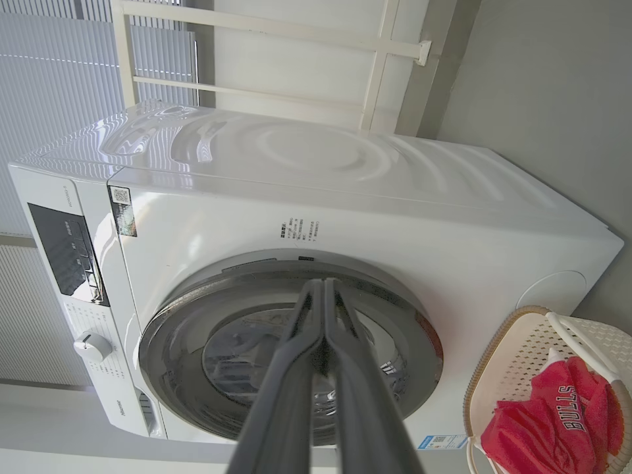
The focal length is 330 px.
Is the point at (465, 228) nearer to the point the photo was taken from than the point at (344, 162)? yes
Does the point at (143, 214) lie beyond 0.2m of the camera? yes
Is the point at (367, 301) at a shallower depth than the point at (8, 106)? yes
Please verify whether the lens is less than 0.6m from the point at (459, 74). no
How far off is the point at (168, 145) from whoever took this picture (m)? 0.485m
